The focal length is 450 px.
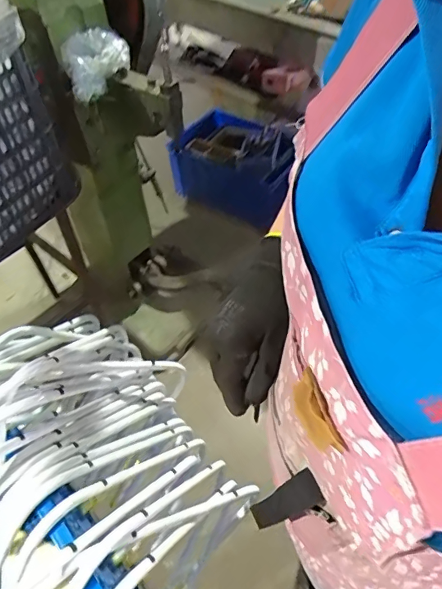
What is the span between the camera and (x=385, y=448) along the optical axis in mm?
206

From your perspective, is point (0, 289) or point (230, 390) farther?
point (0, 289)

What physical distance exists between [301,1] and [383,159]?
1.30 m

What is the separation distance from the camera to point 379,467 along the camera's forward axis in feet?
0.71

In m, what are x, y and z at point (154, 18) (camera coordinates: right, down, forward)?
(-0.179, -0.745, 1.222)

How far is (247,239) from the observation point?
6.550 feet

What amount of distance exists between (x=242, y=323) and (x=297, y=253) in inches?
6.11

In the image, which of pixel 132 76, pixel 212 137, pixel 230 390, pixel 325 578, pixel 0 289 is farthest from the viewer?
pixel 212 137

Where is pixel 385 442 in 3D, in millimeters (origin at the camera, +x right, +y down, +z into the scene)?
(75, 67, 206)

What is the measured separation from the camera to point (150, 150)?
206.8 cm

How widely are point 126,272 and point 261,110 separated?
4.858 feet

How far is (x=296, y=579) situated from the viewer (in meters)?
1.17

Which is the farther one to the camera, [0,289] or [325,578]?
[0,289]

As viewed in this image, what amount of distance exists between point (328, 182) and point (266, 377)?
0.21 metres

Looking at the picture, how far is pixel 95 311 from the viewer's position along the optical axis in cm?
153.6

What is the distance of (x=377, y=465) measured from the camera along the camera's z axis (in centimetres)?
21.9

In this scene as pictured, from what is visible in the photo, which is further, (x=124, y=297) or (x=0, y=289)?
(x=0, y=289)

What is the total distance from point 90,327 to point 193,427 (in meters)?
0.34

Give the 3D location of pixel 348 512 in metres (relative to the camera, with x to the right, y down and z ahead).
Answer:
(0.083, 0.142, 0.293)

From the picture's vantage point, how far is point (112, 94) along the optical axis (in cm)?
98.0

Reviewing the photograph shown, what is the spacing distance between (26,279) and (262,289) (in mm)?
1665

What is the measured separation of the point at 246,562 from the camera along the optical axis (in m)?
1.16

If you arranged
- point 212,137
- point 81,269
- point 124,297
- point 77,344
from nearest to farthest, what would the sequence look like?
point 77,344
point 81,269
point 124,297
point 212,137
